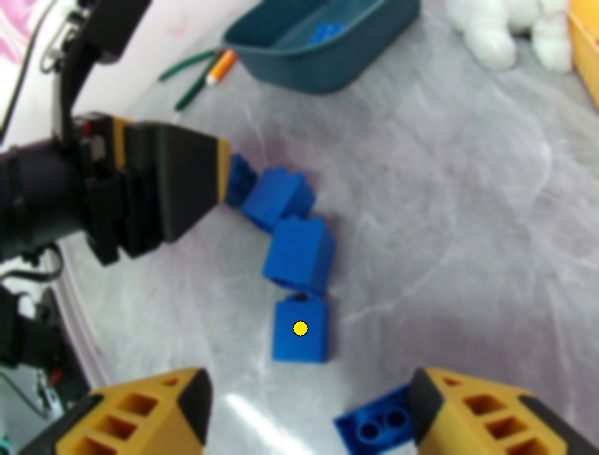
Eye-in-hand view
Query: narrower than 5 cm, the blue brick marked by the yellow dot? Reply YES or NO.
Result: YES
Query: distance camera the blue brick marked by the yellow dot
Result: 18.4 cm
